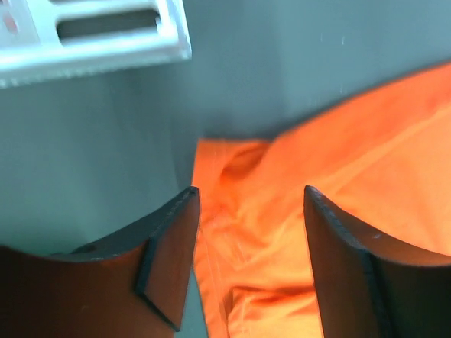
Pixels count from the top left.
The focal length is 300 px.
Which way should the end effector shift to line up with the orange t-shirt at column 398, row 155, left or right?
right
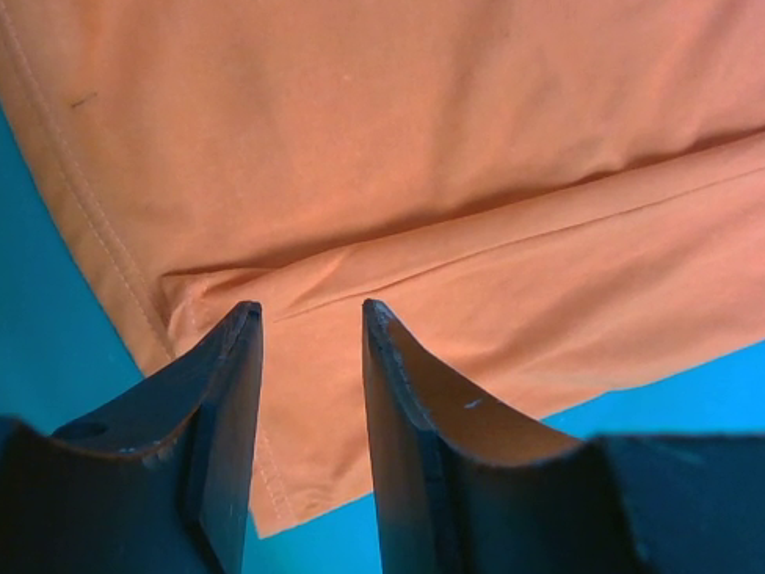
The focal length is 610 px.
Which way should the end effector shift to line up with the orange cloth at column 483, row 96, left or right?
right
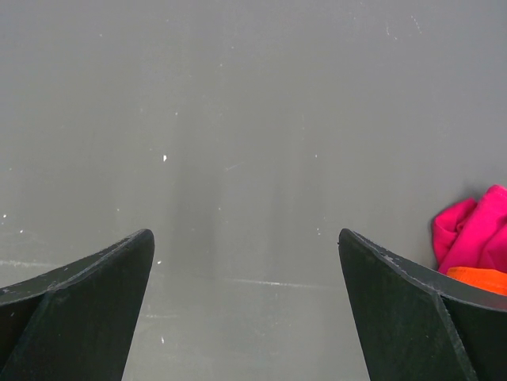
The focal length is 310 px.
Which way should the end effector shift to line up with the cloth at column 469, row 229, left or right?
right
